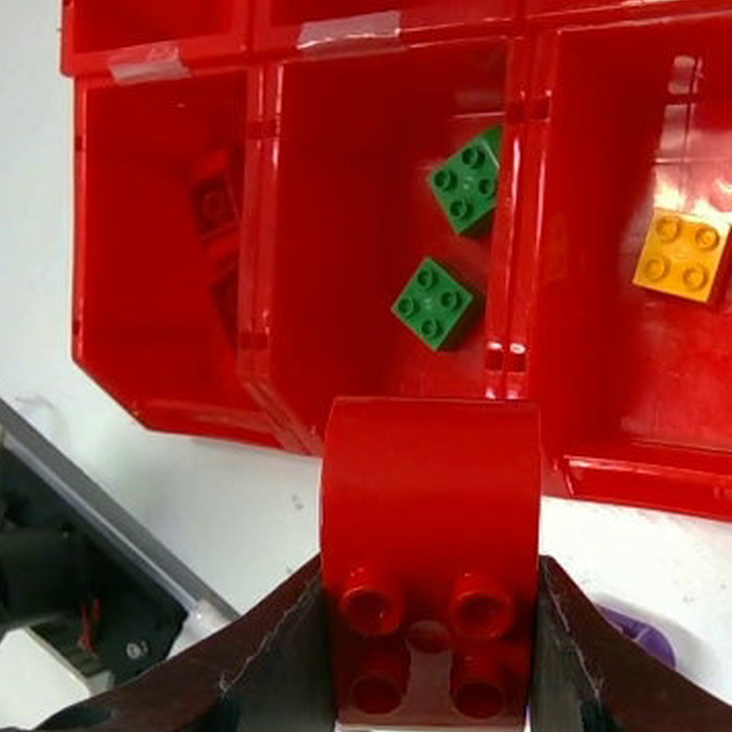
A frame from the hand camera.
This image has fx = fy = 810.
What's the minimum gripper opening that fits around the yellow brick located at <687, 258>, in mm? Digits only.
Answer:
35
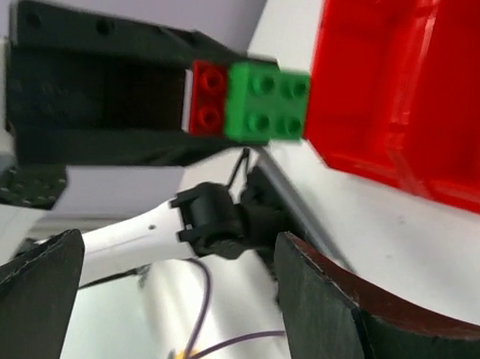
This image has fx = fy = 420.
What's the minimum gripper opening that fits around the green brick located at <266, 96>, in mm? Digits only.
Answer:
35
